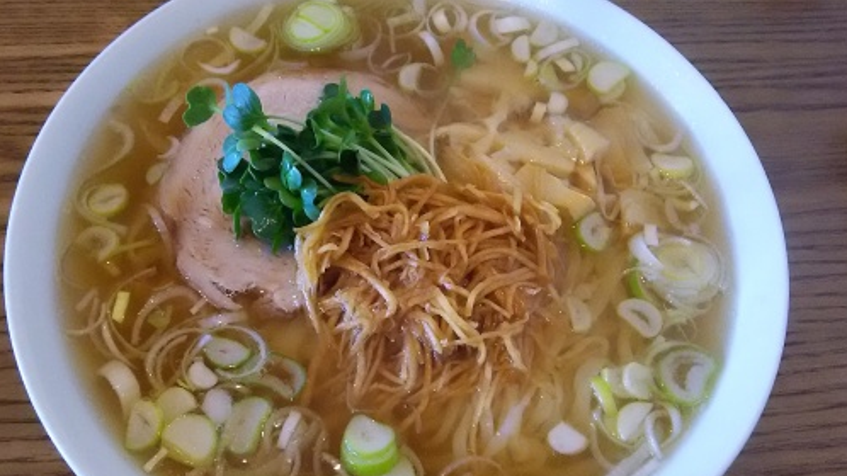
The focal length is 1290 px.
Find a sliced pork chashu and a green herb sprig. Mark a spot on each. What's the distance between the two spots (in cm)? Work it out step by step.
Sliced pork chashu: at (203, 196), depth: about 34.3 cm
Green herb sprig: at (300, 157), depth: about 31.5 cm
Gap in the image plane: about 2.9 cm
Depth gap = 34.3 - 31.5 = 2.8 cm
Distance = sqrt(gap in the image plane^2 + depth gap^2) = sqrt(2.9^2 + 2.8^2) = 4.0 cm
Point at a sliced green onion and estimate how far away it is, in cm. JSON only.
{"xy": [679, 269], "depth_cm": 33.3}
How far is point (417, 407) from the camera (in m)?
0.315
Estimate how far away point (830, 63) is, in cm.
41.1
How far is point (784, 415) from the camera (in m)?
0.343
